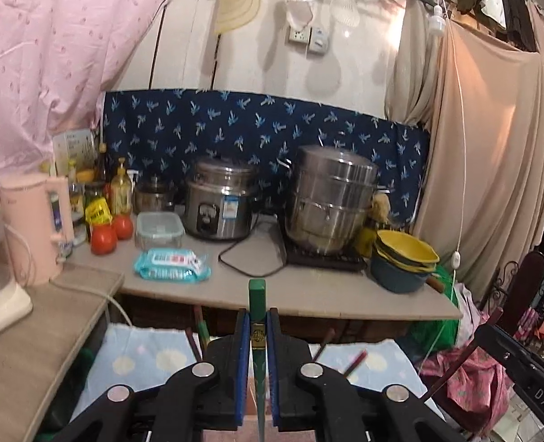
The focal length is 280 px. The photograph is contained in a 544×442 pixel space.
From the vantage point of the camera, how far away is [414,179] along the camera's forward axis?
1.107 meters

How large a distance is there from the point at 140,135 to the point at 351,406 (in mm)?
1233

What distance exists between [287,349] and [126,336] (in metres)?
0.529

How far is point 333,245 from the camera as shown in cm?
88.1

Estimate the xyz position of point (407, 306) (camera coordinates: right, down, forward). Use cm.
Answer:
(42.8, 25.7, 76.5)

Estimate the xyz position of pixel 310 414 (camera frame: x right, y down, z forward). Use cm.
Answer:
(1.2, 5.3, 6.2)

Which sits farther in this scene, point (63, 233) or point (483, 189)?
point (483, 189)

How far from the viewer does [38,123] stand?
2.017ft

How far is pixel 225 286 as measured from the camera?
27.67 inches

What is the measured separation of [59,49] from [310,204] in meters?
1.004

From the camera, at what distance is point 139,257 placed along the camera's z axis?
2.242ft

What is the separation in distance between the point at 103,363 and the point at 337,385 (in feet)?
1.671

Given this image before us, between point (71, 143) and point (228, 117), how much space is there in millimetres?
638

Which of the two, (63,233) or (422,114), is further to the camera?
(422,114)

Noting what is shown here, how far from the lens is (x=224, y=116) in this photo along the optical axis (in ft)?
3.447

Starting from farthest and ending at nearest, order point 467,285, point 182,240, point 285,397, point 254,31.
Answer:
point 467,285
point 254,31
point 182,240
point 285,397

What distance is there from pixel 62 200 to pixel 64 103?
1.722ft

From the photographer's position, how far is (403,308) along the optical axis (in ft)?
2.463

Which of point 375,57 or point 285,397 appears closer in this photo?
point 285,397

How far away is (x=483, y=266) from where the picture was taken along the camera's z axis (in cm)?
109.8

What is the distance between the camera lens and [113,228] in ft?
2.509

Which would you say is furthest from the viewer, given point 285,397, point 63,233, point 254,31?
point 254,31

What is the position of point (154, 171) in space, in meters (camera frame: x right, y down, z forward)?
(-0.515, -0.225, 1.137)
